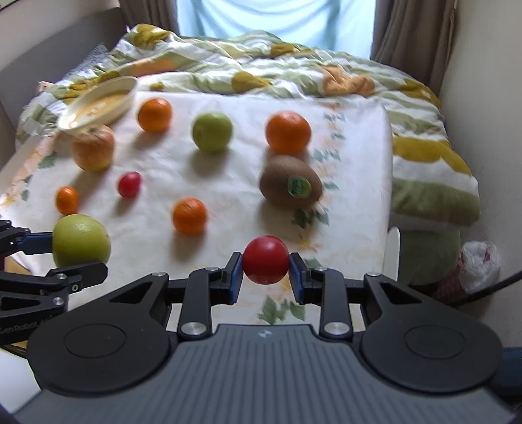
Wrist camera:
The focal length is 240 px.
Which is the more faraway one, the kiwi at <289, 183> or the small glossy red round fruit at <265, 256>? The kiwi.
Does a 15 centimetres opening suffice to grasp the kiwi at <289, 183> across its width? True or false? True.
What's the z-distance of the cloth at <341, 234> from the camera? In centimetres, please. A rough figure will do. About 22 centimetres.
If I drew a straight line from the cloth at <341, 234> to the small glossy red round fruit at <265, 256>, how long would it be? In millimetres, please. About 116 millimetres.
